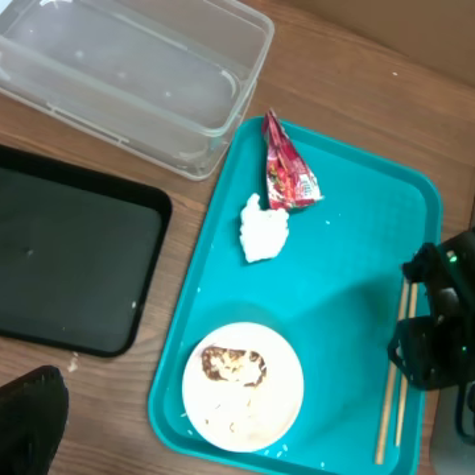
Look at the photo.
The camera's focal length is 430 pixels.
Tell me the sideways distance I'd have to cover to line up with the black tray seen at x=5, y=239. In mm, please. 280 mm left
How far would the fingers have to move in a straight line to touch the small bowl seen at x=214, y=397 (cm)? About 36.5 cm
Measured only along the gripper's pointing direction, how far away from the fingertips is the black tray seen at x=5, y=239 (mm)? About 329 mm
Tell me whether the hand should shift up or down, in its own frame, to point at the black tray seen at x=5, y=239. Down
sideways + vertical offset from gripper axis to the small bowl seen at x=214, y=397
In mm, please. 59 mm left, 262 mm down
